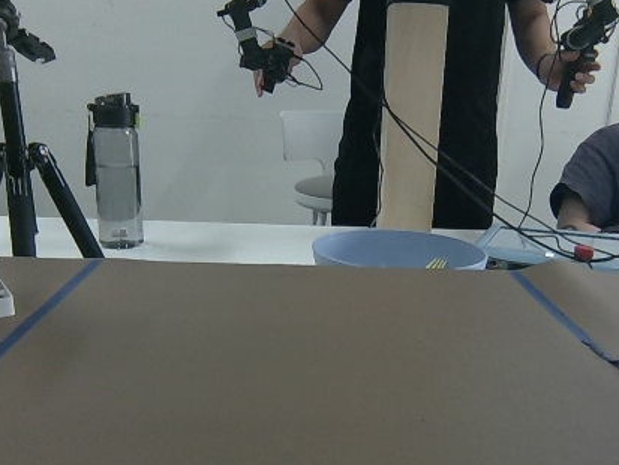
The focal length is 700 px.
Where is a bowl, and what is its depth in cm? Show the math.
Location: (364, 246)
Opposite edges: (314, 245), (486, 253)
Size in the image = √((486 − 314)² + (253 − 245)²) = 172 px
Real size ≈ 19.6 cm
Distance = focal length × real size ÷ size in the image = 700 × 19.6 ÷ 172 = 79.8 cm
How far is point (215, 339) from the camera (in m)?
0.48
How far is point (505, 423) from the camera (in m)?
0.39
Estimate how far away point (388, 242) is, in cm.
85.7
